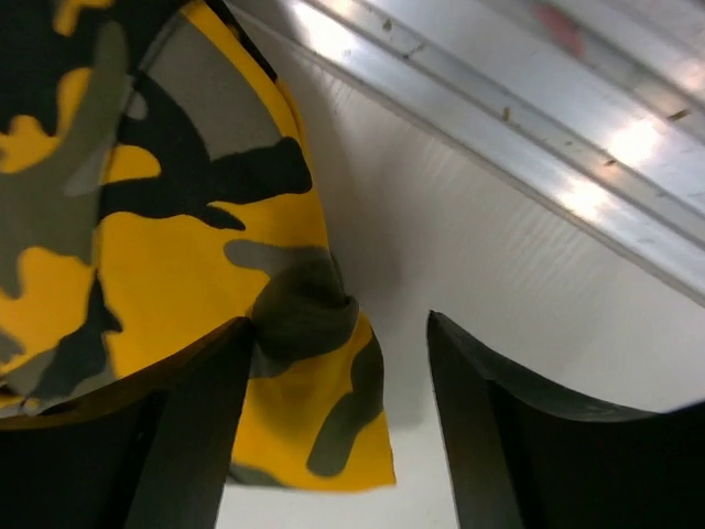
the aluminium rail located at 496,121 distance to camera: 6.0 in
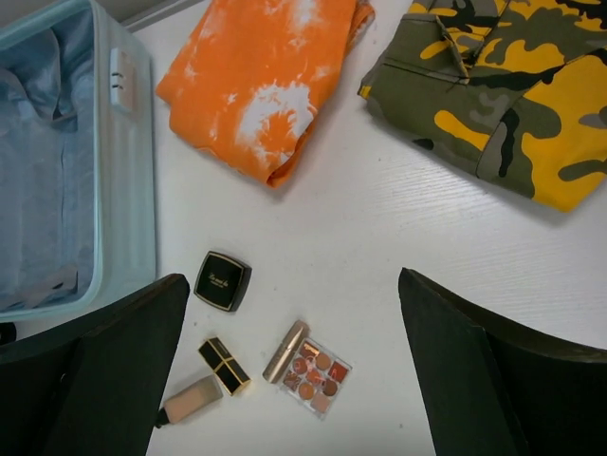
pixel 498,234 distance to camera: 15.5 in
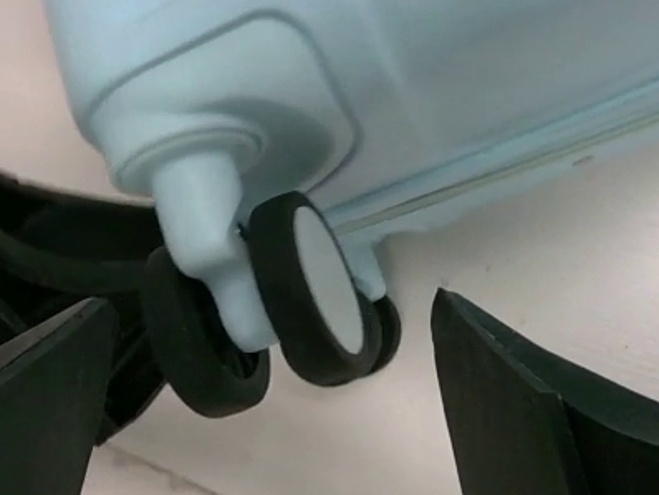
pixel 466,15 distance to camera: 6.4 in
